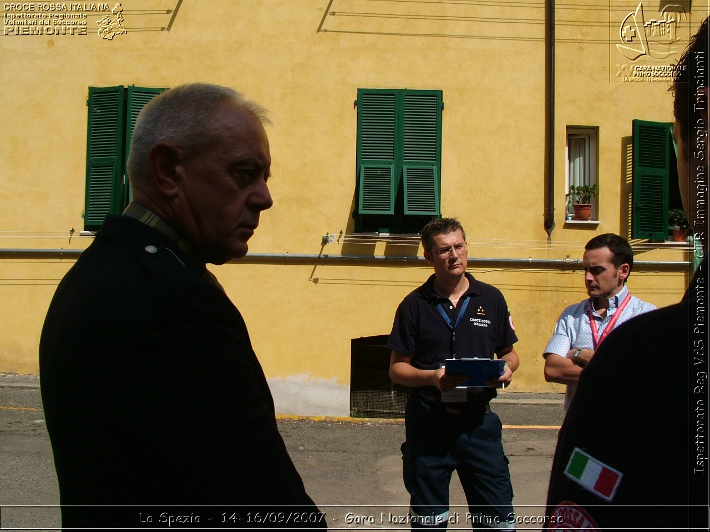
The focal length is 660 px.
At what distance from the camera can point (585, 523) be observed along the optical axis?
0.85 metres

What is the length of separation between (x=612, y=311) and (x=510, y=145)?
18.4ft

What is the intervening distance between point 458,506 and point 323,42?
6297 mm

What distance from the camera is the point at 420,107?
884 cm

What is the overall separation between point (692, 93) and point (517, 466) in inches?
228

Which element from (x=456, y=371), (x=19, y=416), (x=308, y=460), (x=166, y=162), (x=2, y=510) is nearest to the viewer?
(x=166, y=162)

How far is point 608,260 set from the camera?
368 centimetres

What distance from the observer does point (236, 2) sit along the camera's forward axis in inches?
348

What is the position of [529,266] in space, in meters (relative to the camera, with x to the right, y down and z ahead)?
(2.35, 0.00, 8.87)

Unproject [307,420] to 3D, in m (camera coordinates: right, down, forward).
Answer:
(-0.60, 1.94, 8.27)

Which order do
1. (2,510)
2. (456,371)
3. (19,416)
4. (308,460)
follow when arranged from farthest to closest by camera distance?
(19,416) > (308,460) > (2,510) > (456,371)

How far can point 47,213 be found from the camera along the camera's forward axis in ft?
29.5

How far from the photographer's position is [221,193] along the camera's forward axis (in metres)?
1.55

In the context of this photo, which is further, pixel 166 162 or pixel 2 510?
pixel 2 510

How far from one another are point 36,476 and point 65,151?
4.94m

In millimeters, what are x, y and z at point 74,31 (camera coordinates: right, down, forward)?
(-3851, -3220, 9008)

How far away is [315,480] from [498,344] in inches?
105

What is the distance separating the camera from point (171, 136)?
1505 mm

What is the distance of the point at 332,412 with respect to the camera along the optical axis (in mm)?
8680

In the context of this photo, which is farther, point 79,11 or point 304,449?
point 79,11

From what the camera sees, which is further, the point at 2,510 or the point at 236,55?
the point at 236,55

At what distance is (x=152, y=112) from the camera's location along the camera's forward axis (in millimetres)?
1573

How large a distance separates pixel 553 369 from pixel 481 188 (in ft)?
18.1
